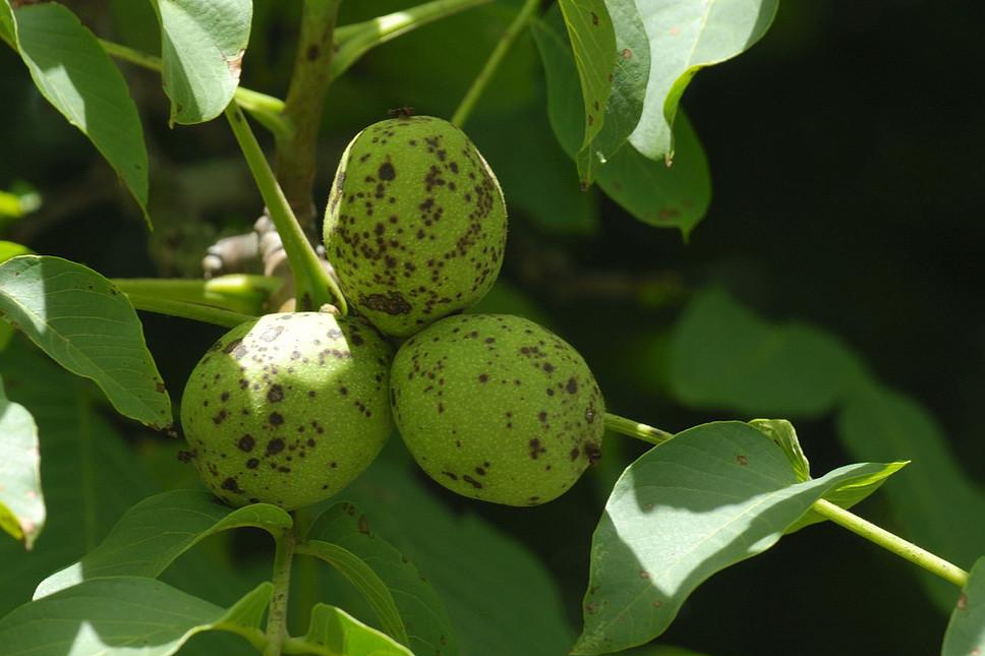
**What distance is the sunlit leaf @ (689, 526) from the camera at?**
39.8 centimeters

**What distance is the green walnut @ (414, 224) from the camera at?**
43.5 centimeters

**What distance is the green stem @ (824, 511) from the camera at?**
41.2 centimeters

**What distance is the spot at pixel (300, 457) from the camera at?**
42.6 centimeters

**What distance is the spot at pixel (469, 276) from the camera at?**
44.6 centimeters

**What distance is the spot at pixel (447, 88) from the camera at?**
65.1 centimeters

